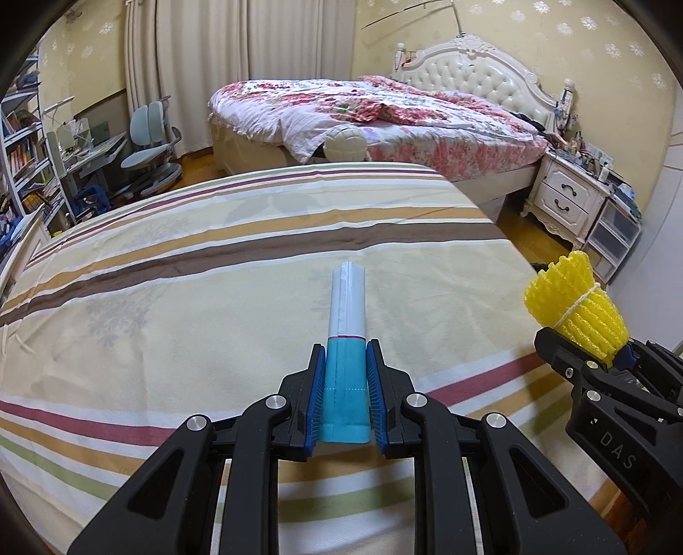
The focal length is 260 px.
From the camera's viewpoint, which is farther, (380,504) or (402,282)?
(402,282)

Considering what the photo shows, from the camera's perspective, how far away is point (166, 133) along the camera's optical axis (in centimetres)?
159.9

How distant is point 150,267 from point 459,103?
2042 millimetres

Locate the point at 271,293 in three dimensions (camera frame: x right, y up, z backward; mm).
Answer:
(-50, -4, -173)

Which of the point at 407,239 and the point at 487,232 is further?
the point at 487,232

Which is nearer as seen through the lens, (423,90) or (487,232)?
(487,232)

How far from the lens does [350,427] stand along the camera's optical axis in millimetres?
101

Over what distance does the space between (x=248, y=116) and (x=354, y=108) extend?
0.466 metres

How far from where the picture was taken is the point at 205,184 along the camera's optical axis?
29.9 centimetres

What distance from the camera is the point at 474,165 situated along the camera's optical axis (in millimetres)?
848

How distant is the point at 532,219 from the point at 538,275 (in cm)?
196.5

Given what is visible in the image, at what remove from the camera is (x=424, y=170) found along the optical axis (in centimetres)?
34.8

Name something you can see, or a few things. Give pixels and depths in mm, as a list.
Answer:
- floral quilt (384, 115): 585 mm
- striped bed sheet (170, 277): 180 mm

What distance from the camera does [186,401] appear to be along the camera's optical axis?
0.117 metres

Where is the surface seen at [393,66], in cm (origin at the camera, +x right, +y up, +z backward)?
(54.0, 246.9, -211.9)

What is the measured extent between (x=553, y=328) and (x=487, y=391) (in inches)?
2.12

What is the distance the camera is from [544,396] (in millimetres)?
123

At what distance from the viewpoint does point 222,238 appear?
8.46 inches
